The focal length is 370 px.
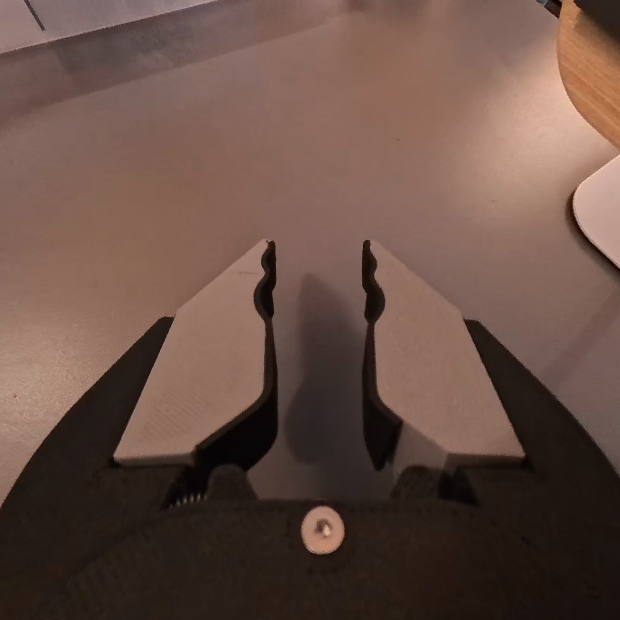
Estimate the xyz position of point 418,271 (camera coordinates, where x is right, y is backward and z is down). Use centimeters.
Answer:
(5.5, -18.1, -2.0)

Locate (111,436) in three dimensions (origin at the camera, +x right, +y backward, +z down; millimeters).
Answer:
(-35, -69, 22)

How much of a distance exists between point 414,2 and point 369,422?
1.016 feet

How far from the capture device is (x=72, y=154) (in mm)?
190

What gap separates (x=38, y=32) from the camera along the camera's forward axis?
0.205 meters

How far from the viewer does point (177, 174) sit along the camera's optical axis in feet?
0.625

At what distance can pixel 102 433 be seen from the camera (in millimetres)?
69

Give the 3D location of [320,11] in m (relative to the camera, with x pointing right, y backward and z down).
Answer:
(0.008, -0.239, -0.210)

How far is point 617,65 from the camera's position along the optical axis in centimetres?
11.2

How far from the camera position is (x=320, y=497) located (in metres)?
0.149

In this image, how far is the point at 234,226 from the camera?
0.600 feet

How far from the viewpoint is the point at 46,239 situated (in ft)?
0.574

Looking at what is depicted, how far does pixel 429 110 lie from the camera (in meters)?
0.215
